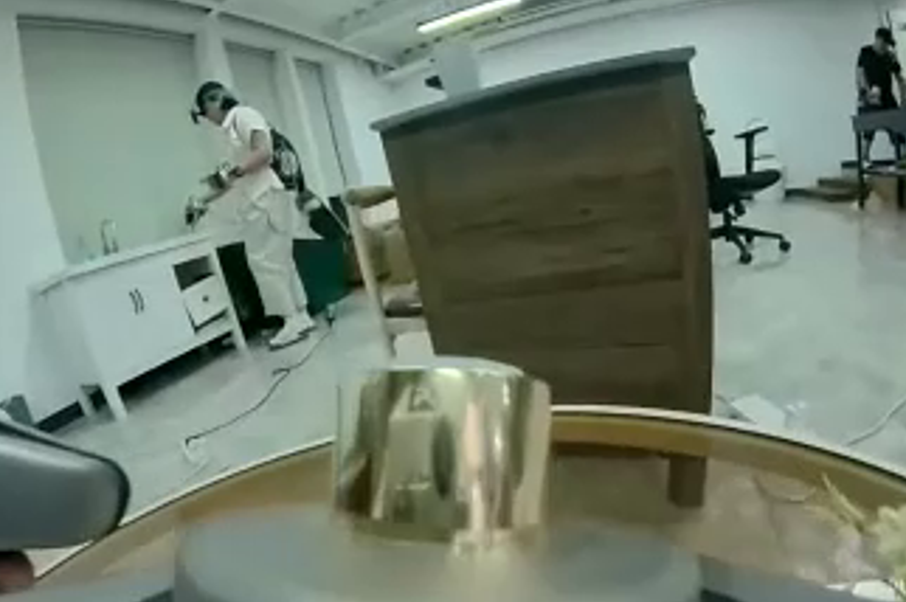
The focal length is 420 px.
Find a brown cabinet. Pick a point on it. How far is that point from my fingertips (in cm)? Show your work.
Where the fingertips would meet: at (411, 537), depth ≈ 10.7 cm
Brown cabinet: at (552, 257), depth ≈ 62.3 cm
Ahead = object depth − fingertip depth = 62.3 − 10.7 = 51.6 cm
Right of the fingertips ≈ 18.0 cm
Down from the fingertips ≈ -17.5 cm
Straight-line distance = √(ahead² + right² + down²) = √(51.6² + 18.0² + (-17.5)²) = 57.4 cm
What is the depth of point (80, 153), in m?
2.168
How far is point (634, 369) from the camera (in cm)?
64.2
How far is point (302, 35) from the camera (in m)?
3.787
